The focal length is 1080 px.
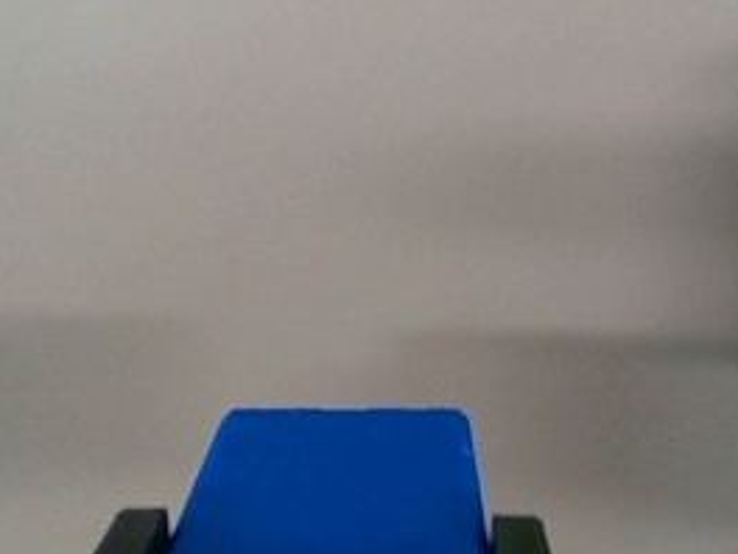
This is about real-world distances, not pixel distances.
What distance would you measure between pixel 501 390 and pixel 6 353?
0.509 ft

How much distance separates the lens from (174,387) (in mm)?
345

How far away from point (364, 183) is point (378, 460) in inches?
6.39

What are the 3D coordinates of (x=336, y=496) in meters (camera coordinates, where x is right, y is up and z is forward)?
(-0.005, -0.032, 0.161)

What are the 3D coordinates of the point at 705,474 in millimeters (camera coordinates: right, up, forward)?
(107, -62, 343)

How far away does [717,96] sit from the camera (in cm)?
31.1

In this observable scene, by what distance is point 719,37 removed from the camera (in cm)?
30.6

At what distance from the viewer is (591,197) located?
321mm

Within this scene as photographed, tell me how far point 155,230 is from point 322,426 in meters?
0.162

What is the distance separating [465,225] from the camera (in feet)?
1.070

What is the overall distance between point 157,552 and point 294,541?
18mm

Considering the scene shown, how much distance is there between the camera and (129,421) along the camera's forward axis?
0.349 meters

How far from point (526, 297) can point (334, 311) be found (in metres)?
0.059

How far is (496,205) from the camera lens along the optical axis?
0.324 meters

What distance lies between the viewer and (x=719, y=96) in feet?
1.019

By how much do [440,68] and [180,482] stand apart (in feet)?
0.510

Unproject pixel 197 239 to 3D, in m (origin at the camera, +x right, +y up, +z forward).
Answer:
(-0.052, 0.012, 0.332)

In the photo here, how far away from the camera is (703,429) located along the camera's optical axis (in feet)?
1.111
